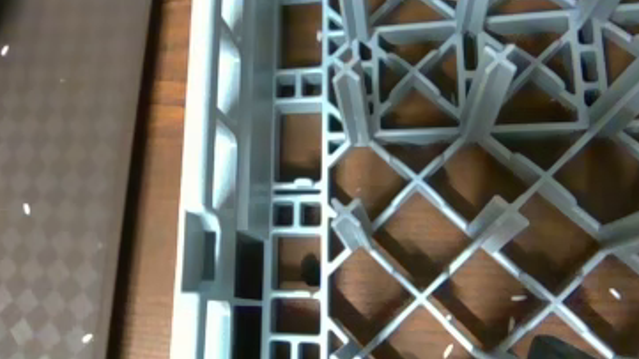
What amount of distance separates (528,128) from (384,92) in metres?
0.068

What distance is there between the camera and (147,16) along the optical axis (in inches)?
13.08

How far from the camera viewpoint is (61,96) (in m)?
0.333

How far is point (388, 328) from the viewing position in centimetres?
27.4

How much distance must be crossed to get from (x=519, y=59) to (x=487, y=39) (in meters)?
0.018

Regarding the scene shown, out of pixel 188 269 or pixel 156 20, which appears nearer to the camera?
pixel 188 269

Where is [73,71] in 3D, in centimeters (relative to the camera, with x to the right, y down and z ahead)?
(-15.2, -6.7, 33.6)

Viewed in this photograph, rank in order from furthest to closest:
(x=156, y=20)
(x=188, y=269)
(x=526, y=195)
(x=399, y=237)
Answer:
1. (x=156, y=20)
2. (x=399, y=237)
3. (x=526, y=195)
4. (x=188, y=269)

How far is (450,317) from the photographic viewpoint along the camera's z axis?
0.895ft

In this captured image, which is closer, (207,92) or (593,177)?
(207,92)

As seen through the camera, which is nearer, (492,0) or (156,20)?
(492,0)

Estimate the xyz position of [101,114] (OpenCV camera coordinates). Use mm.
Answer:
(-129, -39, 326)

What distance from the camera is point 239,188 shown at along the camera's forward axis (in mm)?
248

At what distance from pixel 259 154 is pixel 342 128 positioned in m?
0.048

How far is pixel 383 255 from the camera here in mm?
279

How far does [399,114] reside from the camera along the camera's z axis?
0.300m

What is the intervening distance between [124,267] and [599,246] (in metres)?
0.232

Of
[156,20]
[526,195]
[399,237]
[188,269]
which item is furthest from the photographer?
[156,20]

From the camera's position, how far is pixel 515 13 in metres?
0.301

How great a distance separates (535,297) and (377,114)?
111mm

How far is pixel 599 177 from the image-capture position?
0.283 meters

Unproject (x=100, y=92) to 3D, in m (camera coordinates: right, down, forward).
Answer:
(-0.132, -0.052, 0.330)

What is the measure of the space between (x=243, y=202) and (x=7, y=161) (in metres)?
0.176
